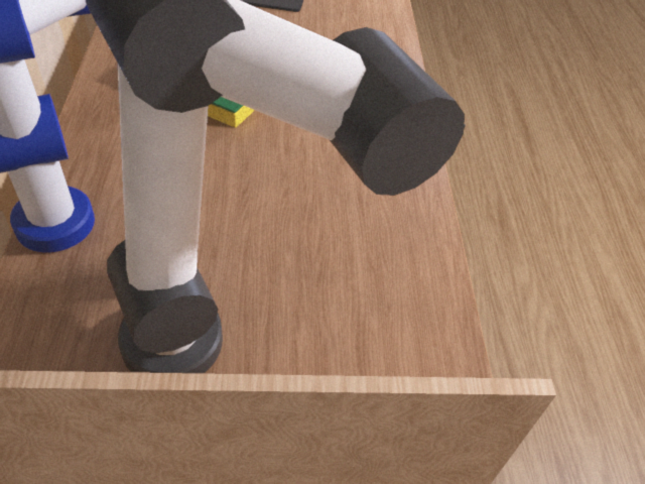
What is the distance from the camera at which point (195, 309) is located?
0.74m

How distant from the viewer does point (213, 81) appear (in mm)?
525

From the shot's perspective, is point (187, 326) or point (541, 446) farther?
point (541, 446)

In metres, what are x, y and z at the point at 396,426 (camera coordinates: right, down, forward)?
(0.088, 0.219, 0.746)

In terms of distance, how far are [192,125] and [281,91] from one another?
0.10m

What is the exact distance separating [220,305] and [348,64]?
493 millimetres

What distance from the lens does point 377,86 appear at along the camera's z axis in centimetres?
52.0

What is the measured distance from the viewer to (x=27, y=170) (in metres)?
0.87

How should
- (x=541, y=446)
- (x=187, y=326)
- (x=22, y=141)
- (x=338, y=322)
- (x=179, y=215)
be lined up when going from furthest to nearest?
1. (x=541, y=446)
2. (x=338, y=322)
3. (x=22, y=141)
4. (x=187, y=326)
5. (x=179, y=215)

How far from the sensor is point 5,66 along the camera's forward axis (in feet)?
2.40

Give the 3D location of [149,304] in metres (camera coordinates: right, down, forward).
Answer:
(-0.197, 0.070, 0.713)

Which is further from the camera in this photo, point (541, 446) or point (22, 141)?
point (541, 446)

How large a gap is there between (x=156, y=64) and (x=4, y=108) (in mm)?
386

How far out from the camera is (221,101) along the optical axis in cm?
117.4

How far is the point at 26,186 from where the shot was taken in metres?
0.89

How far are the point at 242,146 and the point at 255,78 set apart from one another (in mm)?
645

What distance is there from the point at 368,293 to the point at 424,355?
12.9cm

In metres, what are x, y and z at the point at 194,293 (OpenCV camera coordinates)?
(-0.149, 0.060, 0.728)

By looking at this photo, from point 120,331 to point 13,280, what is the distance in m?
0.21

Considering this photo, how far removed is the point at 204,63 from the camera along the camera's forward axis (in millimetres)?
512

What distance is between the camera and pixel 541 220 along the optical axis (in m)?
2.27

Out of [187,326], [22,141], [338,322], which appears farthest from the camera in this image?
[338,322]
